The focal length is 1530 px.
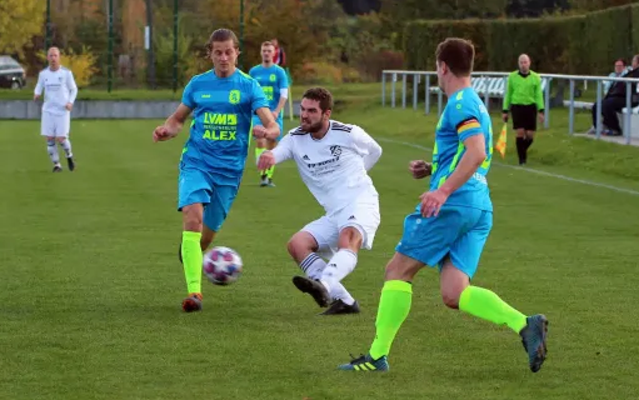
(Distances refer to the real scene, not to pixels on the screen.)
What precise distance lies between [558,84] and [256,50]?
20110 mm

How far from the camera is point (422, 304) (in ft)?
33.9

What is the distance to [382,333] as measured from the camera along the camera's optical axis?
7787 millimetres

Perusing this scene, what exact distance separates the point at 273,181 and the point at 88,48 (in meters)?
35.2

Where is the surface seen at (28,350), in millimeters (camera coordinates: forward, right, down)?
(8521, -1620, 838)

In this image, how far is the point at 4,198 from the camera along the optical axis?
19.0 m

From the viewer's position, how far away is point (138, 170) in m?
23.8

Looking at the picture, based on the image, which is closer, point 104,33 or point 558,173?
point 558,173

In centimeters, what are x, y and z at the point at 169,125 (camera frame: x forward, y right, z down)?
(1035, -101, -50)

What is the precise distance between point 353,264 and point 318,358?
134cm

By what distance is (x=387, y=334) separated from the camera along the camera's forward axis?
778 centimetres

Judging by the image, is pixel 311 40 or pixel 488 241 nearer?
pixel 488 241

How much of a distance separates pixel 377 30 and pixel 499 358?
5660 centimetres

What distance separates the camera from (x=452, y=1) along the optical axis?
61.5m

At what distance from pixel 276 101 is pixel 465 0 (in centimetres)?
3967

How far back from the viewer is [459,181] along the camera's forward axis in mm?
7305

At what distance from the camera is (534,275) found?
1182 centimetres

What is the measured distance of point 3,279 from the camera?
455 inches

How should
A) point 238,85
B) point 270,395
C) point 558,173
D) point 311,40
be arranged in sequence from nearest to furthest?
1. point 270,395
2. point 238,85
3. point 558,173
4. point 311,40

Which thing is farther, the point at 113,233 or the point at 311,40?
the point at 311,40

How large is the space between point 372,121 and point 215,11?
19.9m

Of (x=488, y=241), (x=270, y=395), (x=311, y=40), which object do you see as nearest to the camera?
(x=270, y=395)

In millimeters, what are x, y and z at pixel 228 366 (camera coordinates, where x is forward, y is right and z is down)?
(8008, -478, 873)
